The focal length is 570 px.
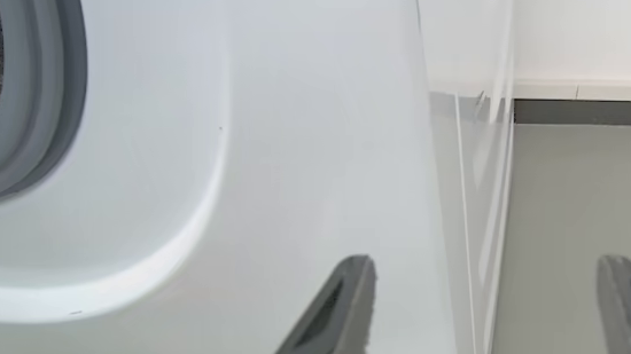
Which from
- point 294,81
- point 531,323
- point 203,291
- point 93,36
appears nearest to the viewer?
point 294,81

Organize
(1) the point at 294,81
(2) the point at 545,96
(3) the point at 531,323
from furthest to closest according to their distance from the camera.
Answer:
(2) the point at 545,96, (3) the point at 531,323, (1) the point at 294,81

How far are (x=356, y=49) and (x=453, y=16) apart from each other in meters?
0.070

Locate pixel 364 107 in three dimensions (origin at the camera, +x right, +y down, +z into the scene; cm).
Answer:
(1.8, -2.6, 21.7)

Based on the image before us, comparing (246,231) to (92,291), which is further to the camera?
(92,291)

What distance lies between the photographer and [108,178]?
1.059 feet

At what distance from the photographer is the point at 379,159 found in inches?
9.07

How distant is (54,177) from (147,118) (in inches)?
3.22

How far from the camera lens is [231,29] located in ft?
0.707

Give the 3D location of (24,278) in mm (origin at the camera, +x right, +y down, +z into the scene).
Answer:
(-178, 66, 408)

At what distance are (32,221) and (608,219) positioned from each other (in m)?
0.596

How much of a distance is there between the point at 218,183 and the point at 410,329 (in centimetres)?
12.2

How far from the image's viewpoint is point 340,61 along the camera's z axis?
20.8 cm

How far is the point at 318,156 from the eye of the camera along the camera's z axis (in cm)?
23.9

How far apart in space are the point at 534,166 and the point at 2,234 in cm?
62.5

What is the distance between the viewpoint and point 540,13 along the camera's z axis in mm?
756

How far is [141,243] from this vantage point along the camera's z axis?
0.346 m

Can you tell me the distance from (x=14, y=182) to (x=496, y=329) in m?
0.439

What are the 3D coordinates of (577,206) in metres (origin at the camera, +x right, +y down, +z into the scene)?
(0.336, 0.034, 0.689)

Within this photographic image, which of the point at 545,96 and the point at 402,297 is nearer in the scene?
the point at 402,297

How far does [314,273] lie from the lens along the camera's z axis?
0.290 meters

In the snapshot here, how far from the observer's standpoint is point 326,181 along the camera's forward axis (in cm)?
24.7

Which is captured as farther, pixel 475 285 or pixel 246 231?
pixel 475 285
